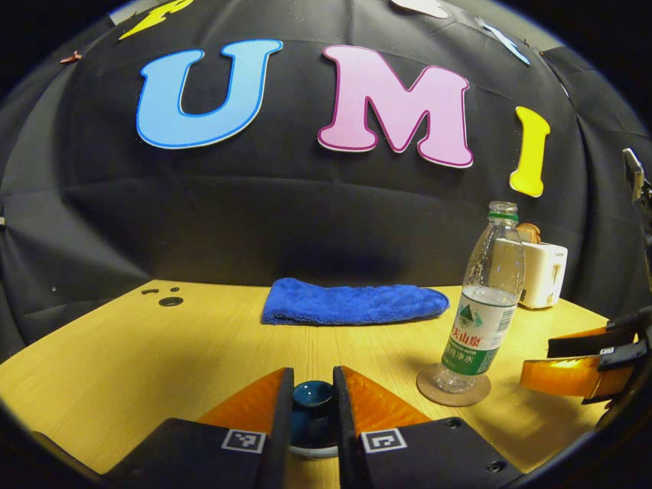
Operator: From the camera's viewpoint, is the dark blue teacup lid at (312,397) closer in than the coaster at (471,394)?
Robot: yes
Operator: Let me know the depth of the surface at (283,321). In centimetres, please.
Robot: approximately 37.0 centimetres
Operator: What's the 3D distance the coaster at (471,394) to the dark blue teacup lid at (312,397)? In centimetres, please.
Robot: approximately 19.9 centimetres
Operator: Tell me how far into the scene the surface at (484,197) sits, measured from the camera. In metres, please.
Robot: approximately 0.473 metres
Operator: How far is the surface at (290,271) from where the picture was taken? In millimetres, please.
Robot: approximately 510 millimetres
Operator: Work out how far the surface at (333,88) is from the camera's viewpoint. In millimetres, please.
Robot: approximately 383 millimetres
